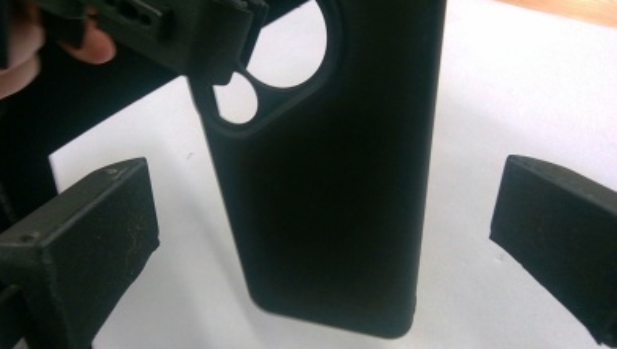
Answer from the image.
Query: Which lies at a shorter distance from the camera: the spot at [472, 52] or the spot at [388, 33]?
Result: The spot at [388, 33].
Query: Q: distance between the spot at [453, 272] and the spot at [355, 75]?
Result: 0.163 metres.
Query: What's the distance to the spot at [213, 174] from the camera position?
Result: 0.317 metres.
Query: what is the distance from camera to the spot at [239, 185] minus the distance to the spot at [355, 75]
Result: 0.033 metres.
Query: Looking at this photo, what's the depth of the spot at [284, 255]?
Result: 0.141 metres.
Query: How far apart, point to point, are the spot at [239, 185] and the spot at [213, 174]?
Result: 0.197 metres.
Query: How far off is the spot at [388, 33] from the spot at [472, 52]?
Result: 0.295 metres.
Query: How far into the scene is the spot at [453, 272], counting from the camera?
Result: 0.212 metres.
